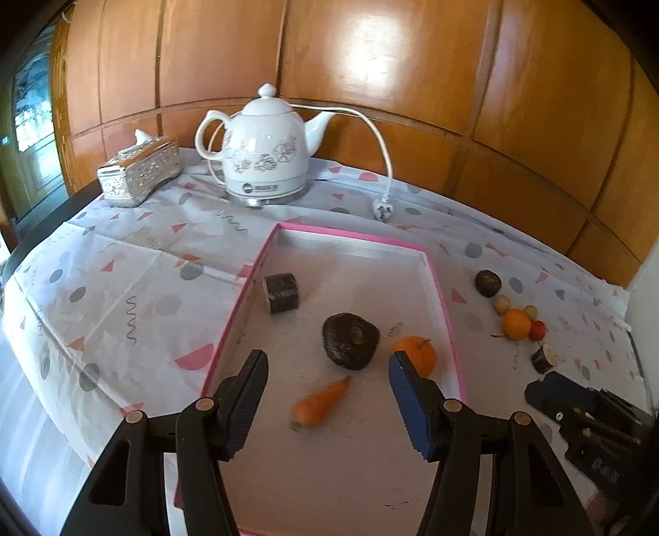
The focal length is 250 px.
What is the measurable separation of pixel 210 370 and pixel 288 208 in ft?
0.882

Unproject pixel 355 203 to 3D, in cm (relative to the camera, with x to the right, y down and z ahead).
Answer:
(4.8, -14.2, 41.4)

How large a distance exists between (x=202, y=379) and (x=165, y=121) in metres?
0.692

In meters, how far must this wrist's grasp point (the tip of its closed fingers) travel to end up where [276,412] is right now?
0.078

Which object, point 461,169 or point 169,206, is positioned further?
point 461,169

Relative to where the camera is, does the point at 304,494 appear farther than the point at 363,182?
No

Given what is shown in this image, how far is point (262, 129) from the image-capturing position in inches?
12.12

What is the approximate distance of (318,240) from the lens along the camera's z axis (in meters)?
0.301

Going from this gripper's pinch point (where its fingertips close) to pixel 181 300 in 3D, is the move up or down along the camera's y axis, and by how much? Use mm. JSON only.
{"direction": "up", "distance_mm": 20}

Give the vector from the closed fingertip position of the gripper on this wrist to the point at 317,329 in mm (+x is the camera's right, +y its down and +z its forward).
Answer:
(-8, 4, 95)

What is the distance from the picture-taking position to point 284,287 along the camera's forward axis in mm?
224

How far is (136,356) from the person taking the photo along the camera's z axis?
6.99 inches

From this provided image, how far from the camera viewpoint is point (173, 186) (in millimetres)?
422

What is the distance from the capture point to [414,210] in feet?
1.412

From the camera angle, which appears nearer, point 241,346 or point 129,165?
point 241,346

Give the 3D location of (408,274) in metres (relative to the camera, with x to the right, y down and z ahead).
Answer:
(0.097, -0.015, 0.293)

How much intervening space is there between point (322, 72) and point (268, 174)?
251 millimetres

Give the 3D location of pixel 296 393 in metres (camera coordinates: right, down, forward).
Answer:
(-0.023, 0.081, 0.181)

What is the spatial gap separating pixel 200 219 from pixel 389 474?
1.252 feet

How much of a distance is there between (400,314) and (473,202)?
36.9 cm

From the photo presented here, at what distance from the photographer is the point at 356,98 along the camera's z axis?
378 millimetres

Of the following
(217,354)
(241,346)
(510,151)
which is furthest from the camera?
(510,151)

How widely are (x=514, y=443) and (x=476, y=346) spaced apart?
214mm

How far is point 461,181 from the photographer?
16.91 inches

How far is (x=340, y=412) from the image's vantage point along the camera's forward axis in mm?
173

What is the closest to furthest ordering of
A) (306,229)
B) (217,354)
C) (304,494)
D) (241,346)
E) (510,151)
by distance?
(304,494)
(217,354)
(241,346)
(306,229)
(510,151)

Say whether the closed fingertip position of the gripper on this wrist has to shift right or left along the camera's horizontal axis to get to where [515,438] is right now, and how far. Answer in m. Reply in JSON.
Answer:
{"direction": "right", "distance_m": 0.058}
